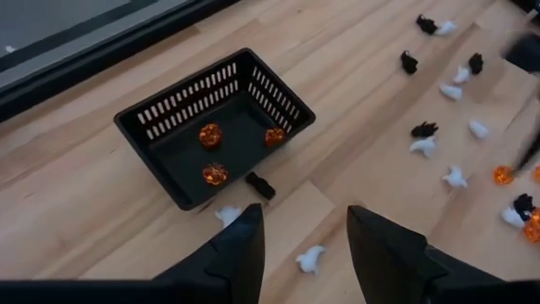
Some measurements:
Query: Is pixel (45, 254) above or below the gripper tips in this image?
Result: Below.
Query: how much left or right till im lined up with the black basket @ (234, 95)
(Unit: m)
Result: 0.07 metres to the left.
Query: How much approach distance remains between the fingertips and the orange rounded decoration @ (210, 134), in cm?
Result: About 22 centimetres.
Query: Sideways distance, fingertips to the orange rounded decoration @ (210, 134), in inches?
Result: 4 inches to the left.
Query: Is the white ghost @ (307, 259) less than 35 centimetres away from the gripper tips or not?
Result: Yes.
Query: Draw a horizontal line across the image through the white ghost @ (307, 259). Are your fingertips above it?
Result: Yes.
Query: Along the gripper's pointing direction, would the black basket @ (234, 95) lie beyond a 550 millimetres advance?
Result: No.
